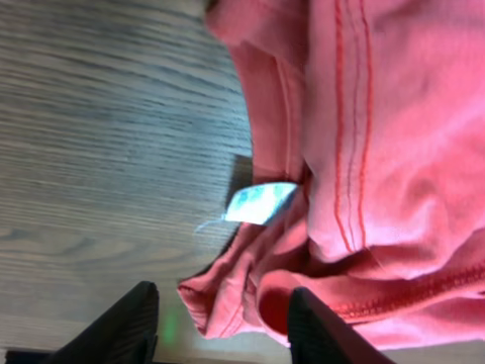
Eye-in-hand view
How far are you from the fabric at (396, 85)? Measure from the fingertips.
~9 cm
Is the small white tag found on the right side of the jaws from the camera's view? Answer yes or no.
Yes
How deep is the small white tag relative to the fingertips, in the gripper's pointing direction?
~7 cm
